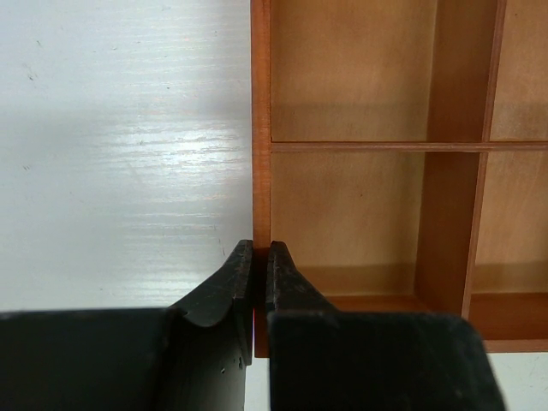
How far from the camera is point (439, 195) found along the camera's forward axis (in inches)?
6.26

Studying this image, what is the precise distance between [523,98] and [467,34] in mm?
50

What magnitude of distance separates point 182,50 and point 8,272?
151 millimetres

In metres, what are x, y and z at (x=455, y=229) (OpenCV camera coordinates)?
(0.080, 0.008, 0.148)

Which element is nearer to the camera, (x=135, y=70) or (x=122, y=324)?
(x=122, y=324)

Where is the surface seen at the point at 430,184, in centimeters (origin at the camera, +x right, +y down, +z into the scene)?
(7.6, -1.3, 16.5)

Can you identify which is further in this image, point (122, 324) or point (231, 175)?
point (231, 175)

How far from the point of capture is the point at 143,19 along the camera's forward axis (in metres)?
0.157

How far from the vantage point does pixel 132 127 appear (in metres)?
0.167

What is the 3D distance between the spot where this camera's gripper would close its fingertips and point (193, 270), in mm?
54

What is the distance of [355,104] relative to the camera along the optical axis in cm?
16.1

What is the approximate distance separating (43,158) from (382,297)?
191 mm

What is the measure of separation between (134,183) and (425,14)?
16.4cm

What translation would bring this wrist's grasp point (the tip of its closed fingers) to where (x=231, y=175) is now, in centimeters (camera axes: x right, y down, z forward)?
(-1.7, -3.4, 2.3)

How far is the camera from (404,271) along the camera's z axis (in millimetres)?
180

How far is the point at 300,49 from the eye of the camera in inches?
6.12

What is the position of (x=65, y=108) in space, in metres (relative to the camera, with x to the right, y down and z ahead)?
(-0.105, -0.051, 0.164)

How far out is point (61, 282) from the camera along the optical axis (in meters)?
0.182

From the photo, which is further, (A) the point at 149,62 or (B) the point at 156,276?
(B) the point at 156,276

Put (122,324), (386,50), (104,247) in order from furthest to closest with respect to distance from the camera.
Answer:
(104,247) → (386,50) → (122,324)

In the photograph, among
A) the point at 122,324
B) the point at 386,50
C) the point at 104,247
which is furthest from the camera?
the point at 104,247

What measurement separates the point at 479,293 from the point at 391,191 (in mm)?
79

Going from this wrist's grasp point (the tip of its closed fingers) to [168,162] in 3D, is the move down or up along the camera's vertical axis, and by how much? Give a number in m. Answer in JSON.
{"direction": "up", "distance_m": 0.041}

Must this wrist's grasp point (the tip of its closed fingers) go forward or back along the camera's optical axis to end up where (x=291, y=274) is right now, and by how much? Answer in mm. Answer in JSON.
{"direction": "back", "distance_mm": 49}

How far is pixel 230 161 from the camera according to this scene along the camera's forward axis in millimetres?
171

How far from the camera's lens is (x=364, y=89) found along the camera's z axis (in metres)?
0.160

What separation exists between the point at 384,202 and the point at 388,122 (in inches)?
1.57
